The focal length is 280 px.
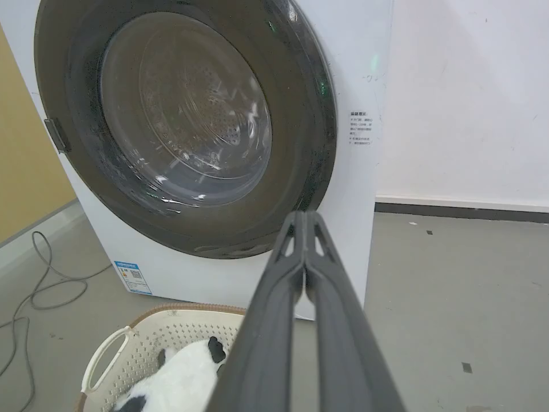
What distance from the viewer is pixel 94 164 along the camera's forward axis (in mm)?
527

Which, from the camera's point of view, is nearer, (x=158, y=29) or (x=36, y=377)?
(x=158, y=29)

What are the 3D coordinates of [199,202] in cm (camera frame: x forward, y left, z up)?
(55.1, 14.2, 0.7)

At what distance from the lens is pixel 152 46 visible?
0.437 m

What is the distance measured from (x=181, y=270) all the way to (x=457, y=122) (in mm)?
867

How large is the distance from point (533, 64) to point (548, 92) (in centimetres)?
9.5

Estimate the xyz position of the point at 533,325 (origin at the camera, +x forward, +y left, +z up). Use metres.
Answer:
(0.577, -0.594, -0.277)

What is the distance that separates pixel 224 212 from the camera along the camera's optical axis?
1.681 ft

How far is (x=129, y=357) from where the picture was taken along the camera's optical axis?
0.529 metres

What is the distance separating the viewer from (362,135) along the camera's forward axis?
15.09 inches

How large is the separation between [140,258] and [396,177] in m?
0.802

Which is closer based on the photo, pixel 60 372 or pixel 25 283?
pixel 60 372

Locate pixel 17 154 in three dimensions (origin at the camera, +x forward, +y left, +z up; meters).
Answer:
(0.984, 0.868, 0.175)

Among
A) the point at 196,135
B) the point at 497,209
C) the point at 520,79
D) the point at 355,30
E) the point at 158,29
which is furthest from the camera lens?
the point at 497,209

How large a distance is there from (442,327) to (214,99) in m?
0.681

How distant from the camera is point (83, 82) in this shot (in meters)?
0.460

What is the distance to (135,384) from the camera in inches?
20.86

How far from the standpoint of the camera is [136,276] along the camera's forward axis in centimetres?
73.1

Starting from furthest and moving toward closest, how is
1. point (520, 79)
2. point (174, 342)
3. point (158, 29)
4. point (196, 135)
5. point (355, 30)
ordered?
point (520, 79)
point (174, 342)
point (196, 135)
point (158, 29)
point (355, 30)

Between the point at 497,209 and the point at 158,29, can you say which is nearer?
the point at 158,29

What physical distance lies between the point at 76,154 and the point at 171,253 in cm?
26.3

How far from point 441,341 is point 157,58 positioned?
78.0 cm

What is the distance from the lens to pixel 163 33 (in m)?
0.416
